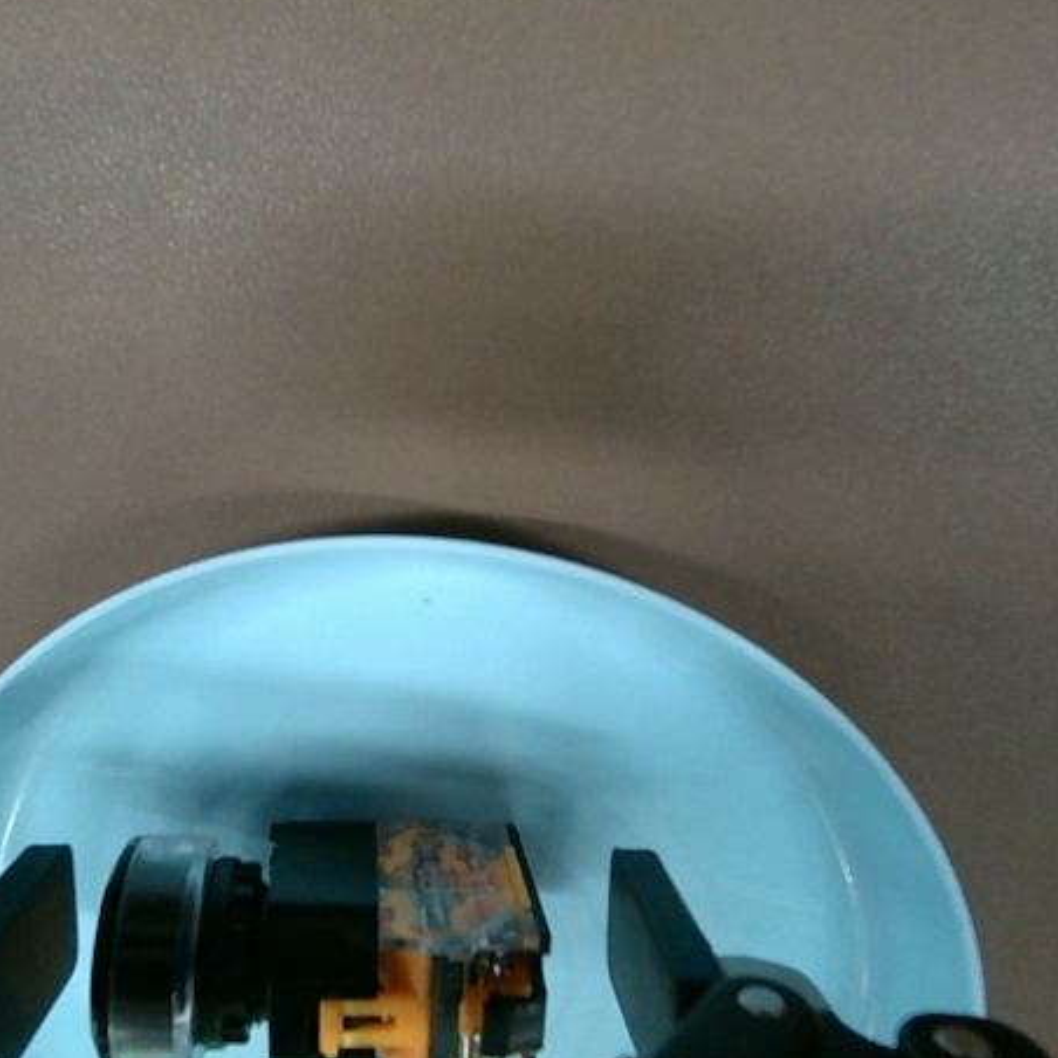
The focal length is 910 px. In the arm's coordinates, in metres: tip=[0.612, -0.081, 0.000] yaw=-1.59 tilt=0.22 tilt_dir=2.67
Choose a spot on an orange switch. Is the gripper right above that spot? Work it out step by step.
Orange switch: at (401, 944)
Going straight down, the gripper lands at: (341, 898)
Gap right in the picture ≈ 0.014 m
Gap up in the picture ≈ 0.016 m (measured in the arm's xy plane; from this camera angle, the point appears below the landing spot)
Picture right, in the arm's axes = (cos(yaw), sin(yaw)) = (cos(-1.59), sin(-1.59)) = (-0.019, -1.000)
Picture up, in the arm's axes = (-sin(yaw), cos(yaw)) = (1.000, -0.019)
Move = gap right × picture right + gap up × picture up = 0.014 × (-0.019, -1.000) + 0.016 × (1.000, -0.019) = (0.016, -0.014) m
Goal = tip + move = (0.612, -0.081) + (0.016, -0.014) = (0.628, -0.095) m
Length of the move = √(0.016² + (-0.014)²) = 0.021 m
Lined up (within 0.02 m)? 0.021 ≥ 0.02, so no
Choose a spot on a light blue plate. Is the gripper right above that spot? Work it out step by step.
Light blue plate: at (415, 640)
Going straight down, the gripper lands at: (341, 898)
Gap right in the picture ≈ 0.014 m
Gap up in the picture ≈ 0.052 m
Picture right, in the arm's axes = (cos(yaw), sin(yaw)) = (cos(-1.59), sin(-1.59)) = (-0.019, -1.000)
Picture up, in the arm's axes = (-sin(yaw), cos(yaw)) = (1.000, -0.019)
Move = gap right × picture right + gap up × picture up = 0.014 × (-0.019, -1.000) + 0.052 × (1.000, -0.019) = (0.052, -0.015) m
Goal = tip + move = (0.612, -0.081) + (0.052, -0.015) = (0.664, -0.096) m
Length of the move = √(0.052² + (-0.015)²) = 0.054 m
Lined up (within 0.02 m)? 0.054 ≥ 0.02, so no
